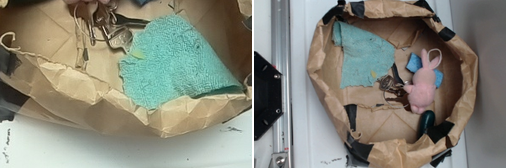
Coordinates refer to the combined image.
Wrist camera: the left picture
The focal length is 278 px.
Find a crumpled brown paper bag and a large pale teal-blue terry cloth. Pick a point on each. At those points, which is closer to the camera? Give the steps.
Crumpled brown paper bag: at (84, 92), depth ≈ 19.2 cm
Large pale teal-blue terry cloth: at (176, 60), depth ≈ 28.3 cm
Comparison: 19.2 < 28.3
Closer: crumpled brown paper bag
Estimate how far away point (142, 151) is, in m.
0.29
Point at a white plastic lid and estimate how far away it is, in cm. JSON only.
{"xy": [93, 164], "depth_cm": 28.9}
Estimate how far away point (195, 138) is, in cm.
28.9
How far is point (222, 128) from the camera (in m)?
0.29
